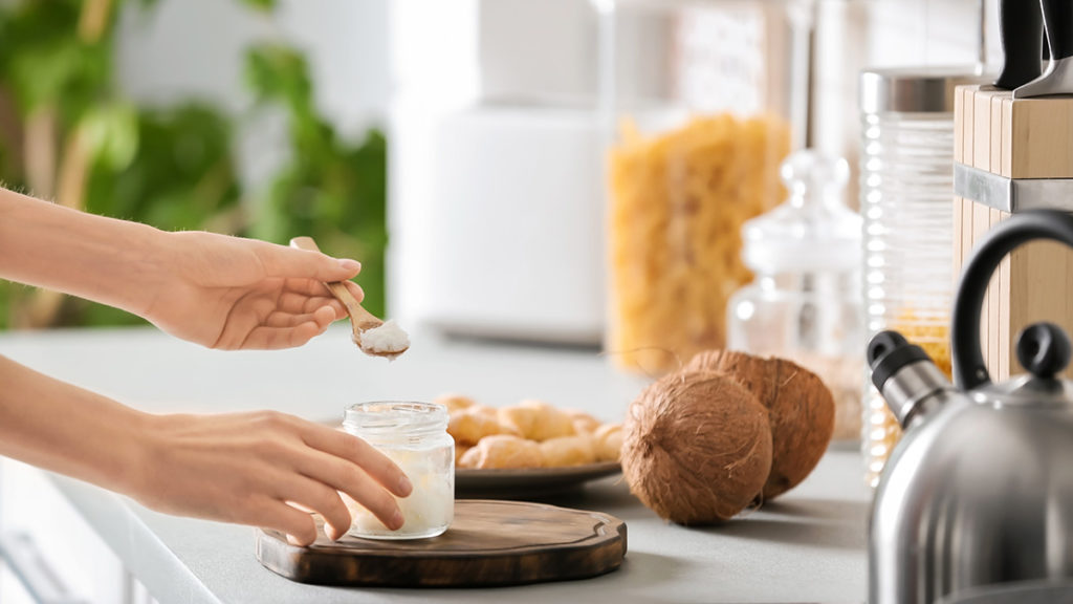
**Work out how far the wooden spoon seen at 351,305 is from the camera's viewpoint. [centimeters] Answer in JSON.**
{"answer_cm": 159}

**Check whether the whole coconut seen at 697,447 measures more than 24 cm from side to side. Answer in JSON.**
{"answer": false}

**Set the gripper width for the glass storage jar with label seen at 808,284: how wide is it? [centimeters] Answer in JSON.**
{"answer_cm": 11}

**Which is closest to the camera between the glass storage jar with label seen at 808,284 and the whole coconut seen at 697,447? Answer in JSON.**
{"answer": "whole coconut"}

